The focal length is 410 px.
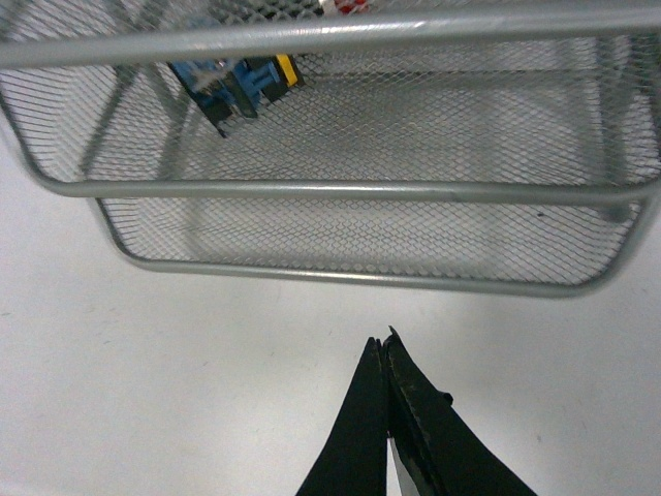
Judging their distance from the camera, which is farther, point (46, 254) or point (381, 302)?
point (46, 254)

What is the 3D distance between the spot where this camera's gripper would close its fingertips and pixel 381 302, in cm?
12.3

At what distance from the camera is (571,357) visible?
7.61 inches

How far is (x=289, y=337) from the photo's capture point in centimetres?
22.6

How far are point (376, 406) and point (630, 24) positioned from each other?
0.291 ft

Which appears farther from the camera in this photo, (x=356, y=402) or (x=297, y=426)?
(x=297, y=426)

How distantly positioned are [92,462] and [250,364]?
0.102 m

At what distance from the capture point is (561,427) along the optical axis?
0.183 meters

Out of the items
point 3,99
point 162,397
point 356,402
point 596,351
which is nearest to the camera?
point 356,402

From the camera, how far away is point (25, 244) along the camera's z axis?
0.978 ft

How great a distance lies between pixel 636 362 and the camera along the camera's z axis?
187mm

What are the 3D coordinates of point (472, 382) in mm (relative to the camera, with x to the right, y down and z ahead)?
(68, 63, 197)

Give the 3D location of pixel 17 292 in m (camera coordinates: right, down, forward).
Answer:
(-0.217, 0.028, 0.282)

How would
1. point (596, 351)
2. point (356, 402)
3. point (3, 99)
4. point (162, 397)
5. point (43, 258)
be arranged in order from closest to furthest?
point (356, 402) → point (3, 99) → point (596, 351) → point (162, 397) → point (43, 258)

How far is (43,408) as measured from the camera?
9.49 inches

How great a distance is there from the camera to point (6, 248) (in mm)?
300

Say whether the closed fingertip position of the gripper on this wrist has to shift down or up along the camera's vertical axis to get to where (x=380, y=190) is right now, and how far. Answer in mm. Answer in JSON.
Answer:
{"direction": "up", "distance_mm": 45}

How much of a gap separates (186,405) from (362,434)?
184 mm

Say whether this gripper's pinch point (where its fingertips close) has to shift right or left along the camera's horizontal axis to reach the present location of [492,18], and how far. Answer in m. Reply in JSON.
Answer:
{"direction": "right", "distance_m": 0.028}

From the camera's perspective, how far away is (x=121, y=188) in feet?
0.569

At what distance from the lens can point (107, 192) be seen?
0.575ft

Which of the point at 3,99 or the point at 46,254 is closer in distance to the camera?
the point at 3,99

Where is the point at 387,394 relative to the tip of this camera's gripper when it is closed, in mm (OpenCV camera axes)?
(3, 5, -20)

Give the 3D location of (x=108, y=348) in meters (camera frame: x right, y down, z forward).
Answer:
(-0.135, 0.058, 0.248)

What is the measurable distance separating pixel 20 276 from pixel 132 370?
0.125 meters

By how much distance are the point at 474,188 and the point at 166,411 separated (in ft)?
0.644
